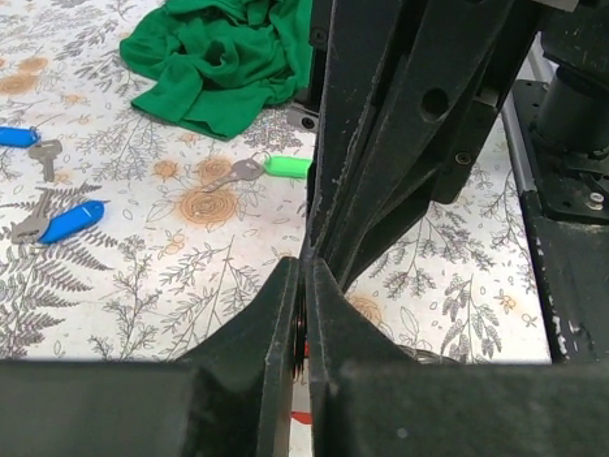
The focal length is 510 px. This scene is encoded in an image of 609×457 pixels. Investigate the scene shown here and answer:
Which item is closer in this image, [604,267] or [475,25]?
[475,25]

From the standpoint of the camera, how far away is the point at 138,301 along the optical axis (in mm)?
314

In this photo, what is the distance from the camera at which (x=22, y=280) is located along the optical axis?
0.321 m

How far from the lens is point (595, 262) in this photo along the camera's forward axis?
344 mm

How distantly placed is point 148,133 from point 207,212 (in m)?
0.115

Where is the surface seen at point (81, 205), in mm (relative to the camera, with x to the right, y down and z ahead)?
(-159, -17, 363)

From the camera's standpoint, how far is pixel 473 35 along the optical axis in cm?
13.2

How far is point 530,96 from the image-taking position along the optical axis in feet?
1.569

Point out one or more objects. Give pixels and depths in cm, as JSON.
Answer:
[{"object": "green-tagged key", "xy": [281, 164], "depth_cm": 40.5}]

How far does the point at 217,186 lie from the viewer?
0.389 m

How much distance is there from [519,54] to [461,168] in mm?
46

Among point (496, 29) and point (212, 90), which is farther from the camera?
point (212, 90)

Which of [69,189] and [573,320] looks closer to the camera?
[573,320]

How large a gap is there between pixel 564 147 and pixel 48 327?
40.2 centimetres

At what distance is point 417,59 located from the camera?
0.454 feet

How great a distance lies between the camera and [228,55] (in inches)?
17.97

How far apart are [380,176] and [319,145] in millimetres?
21

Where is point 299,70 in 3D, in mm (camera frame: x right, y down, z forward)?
(-4, -146, 463)
